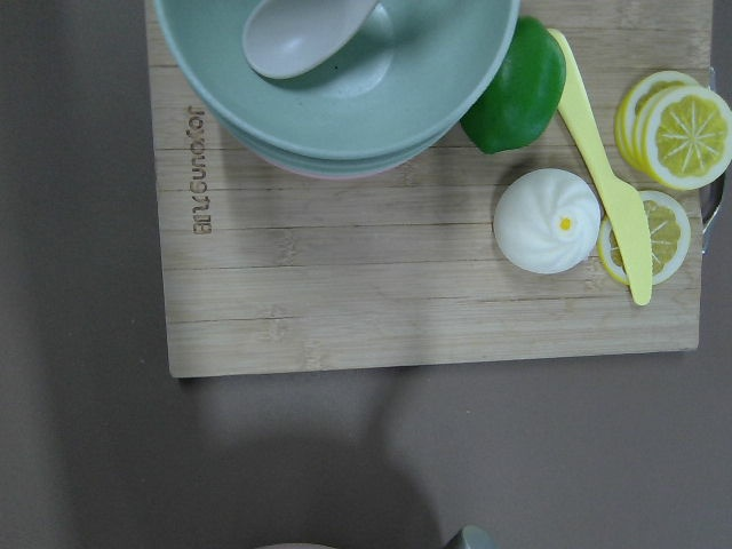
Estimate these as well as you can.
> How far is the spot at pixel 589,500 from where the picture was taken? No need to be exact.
36 centimetres
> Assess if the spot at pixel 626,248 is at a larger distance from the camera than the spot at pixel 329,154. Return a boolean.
true
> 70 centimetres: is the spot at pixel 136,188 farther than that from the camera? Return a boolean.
false
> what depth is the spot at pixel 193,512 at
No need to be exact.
34 centimetres
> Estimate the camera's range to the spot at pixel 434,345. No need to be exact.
32 centimetres
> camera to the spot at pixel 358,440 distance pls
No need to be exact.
34 centimetres
